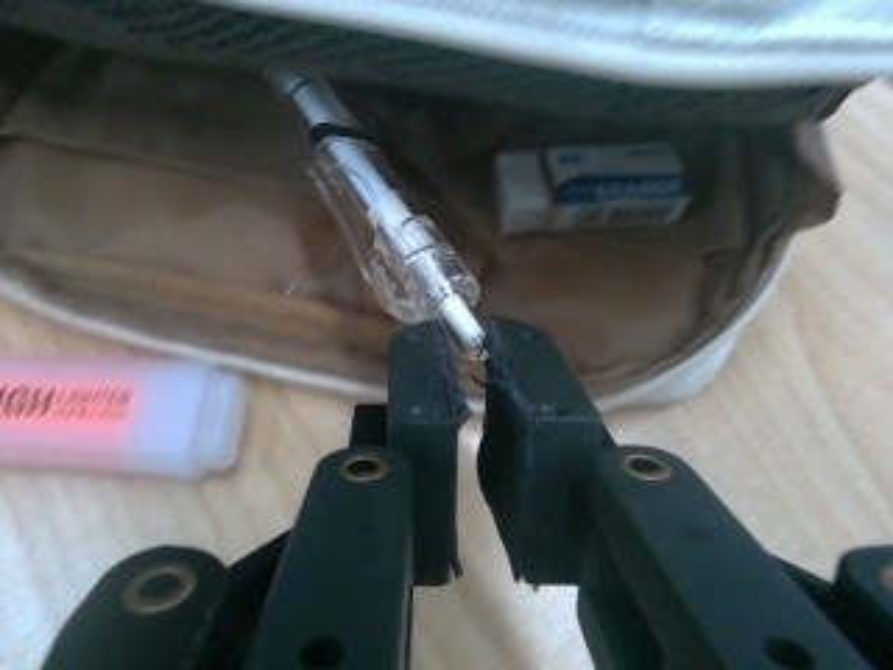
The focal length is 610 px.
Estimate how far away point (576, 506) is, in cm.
7.4
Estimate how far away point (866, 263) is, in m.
0.150
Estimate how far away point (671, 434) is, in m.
0.134
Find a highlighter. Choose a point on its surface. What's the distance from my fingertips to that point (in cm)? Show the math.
Where the fingertips would meet: pixel (459, 369), depth ≈ 11.2 cm
Highlighter: pixel (143, 417), depth ≈ 12.7 cm
Ahead = object depth − fingertip depth = 12.7 − 11.2 = 1.5 cm
Right of the fingertips ≈ -6.5 cm
Down from the fingertips ≈ 1.1 cm
Total distance = √(ahead² + right² + down²) = √(1.5² + (-6.5)² + 1.1²) = 6.8 cm
